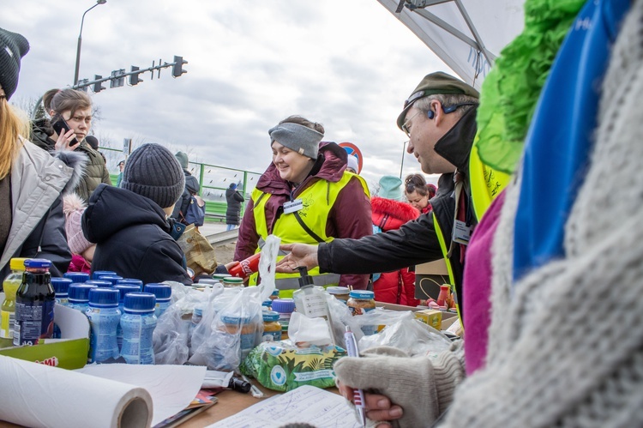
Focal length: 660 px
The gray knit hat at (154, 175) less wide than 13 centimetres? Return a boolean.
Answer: false
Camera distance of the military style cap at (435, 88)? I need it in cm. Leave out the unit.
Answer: 201
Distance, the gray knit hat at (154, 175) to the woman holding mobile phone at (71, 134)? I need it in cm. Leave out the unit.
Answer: 94
